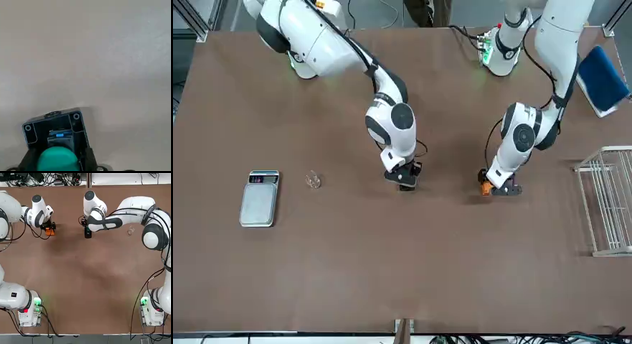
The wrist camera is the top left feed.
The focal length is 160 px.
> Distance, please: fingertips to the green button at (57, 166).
1.4 cm
